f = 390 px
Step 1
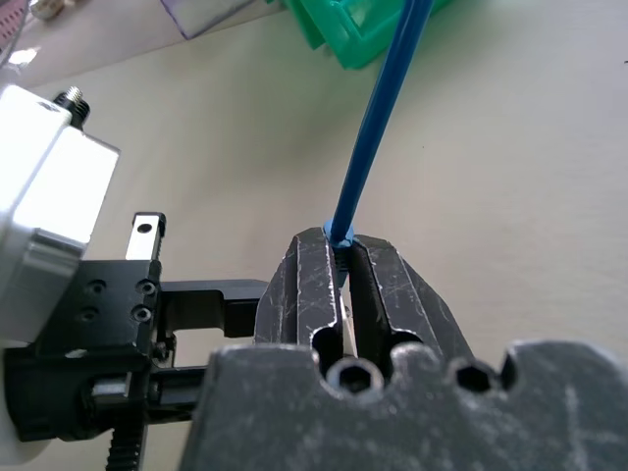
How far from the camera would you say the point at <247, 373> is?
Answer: around 5 cm
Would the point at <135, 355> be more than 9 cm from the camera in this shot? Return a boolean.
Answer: true
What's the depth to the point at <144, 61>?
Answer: around 39 cm
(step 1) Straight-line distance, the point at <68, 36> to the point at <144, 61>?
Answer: around 25 cm
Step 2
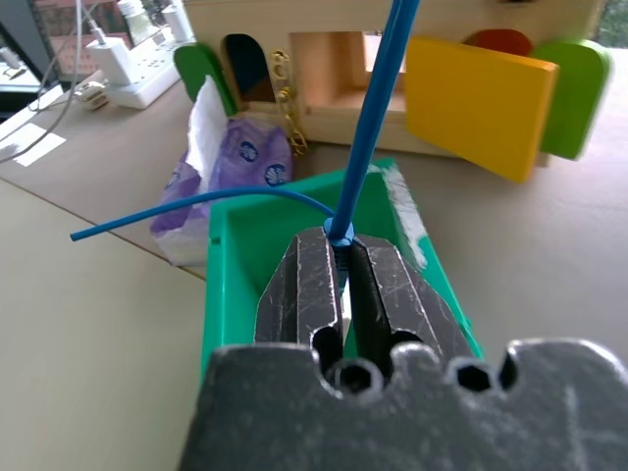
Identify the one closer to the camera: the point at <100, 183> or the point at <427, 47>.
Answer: the point at <427, 47>
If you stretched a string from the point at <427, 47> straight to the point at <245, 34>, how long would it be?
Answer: around 18 cm
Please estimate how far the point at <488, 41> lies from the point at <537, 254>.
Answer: around 15 cm
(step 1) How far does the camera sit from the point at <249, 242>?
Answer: around 20 cm
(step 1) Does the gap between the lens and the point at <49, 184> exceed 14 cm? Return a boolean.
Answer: false
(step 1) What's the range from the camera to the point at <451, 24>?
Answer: around 21 cm
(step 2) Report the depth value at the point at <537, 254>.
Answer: around 27 cm
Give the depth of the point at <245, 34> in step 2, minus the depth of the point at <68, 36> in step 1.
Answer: -18 cm
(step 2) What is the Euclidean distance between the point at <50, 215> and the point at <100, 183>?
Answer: around 7 cm
